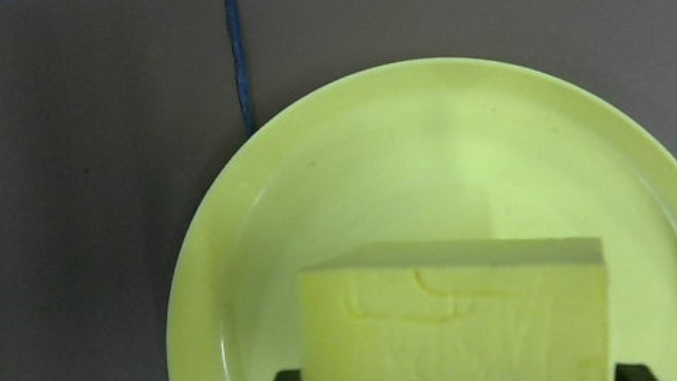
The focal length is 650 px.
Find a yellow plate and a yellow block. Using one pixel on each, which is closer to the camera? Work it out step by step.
Yellow plate: at (239, 242), depth ≈ 24.5 cm
Yellow block: at (455, 363), depth ≈ 13.9 cm
Comparison: 13.9 < 24.5
Answer: yellow block
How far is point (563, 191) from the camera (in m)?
0.233
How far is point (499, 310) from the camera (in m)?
0.138
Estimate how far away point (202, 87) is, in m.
0.256
